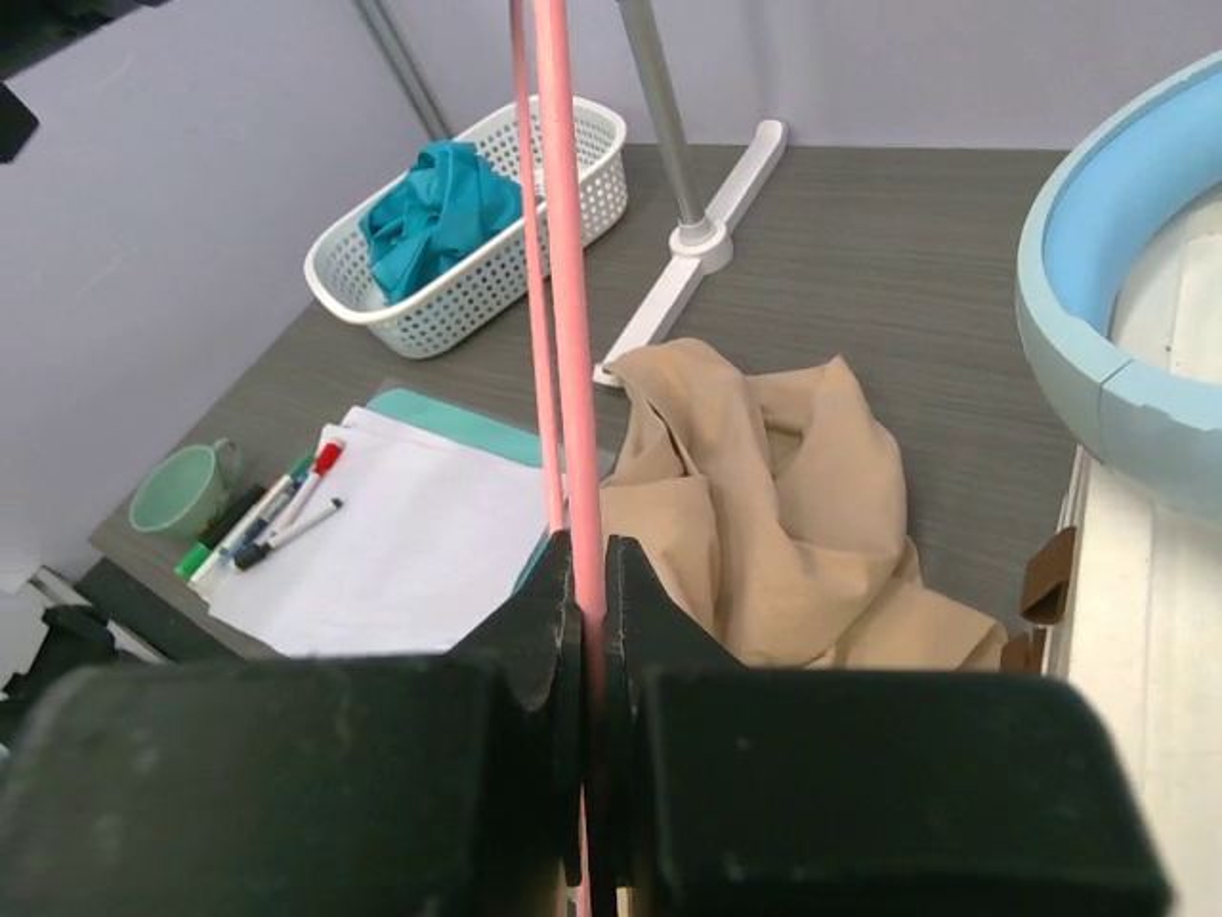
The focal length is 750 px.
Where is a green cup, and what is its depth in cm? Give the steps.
Location: (180, 497)
Opposite edges: (150, 532), (232, 441)
Size in the image = √((232 - 150)² + (532 - 441)²) = 122 px
Real size ≈ 11.2 cm
Distance = focal length × real size / size in the image = 750 × 11.2 / 122 = 68.9 cm
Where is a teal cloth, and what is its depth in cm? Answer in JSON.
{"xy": [451, 201], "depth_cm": 69.9}
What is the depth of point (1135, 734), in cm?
16.6
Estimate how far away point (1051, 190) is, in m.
0.219
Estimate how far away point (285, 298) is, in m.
0.925
